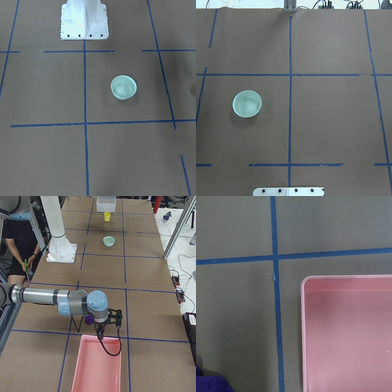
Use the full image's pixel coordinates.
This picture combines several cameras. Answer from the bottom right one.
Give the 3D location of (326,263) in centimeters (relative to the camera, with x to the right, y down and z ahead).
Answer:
(6.3, -5.8, 36.6)

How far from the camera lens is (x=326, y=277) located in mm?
260

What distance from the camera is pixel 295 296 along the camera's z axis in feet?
1.18

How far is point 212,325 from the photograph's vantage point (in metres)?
0.35

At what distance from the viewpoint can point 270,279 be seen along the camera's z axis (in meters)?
0.36

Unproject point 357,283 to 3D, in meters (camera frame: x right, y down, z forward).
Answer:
(0.101, -0.016, 0.307)

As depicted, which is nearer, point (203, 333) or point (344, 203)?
point (203, 333)

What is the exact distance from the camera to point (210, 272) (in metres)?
0.36

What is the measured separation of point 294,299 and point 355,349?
0.14 meters

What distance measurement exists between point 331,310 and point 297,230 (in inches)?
6.58

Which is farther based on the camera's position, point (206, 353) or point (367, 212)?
point (367, 212)

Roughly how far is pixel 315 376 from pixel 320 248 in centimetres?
24.0

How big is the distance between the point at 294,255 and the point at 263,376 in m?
0.23

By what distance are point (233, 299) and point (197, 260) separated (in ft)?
0.35

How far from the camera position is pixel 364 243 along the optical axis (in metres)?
0.37

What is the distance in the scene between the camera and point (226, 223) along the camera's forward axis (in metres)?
0.37

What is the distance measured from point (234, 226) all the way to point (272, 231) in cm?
7.7

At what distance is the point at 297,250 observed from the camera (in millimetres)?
367

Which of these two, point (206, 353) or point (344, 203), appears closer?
point (206, 353)

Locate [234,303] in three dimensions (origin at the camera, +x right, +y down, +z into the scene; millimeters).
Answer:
(-113, 18, 358)

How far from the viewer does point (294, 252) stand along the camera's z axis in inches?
14.44
